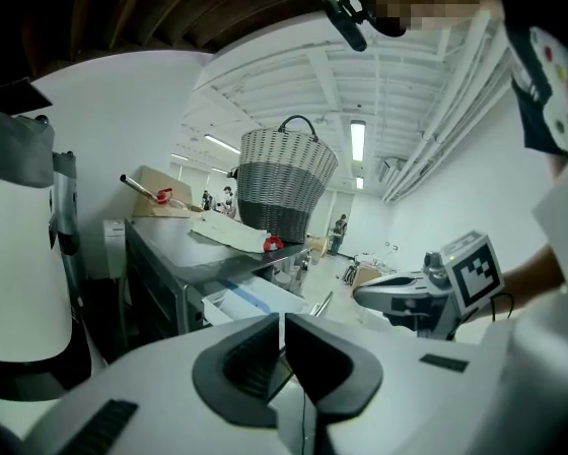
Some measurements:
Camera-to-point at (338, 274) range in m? Roughly 3.48 m
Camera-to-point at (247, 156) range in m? Roughly 0.56 m
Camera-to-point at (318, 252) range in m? Roughly 4.30 m
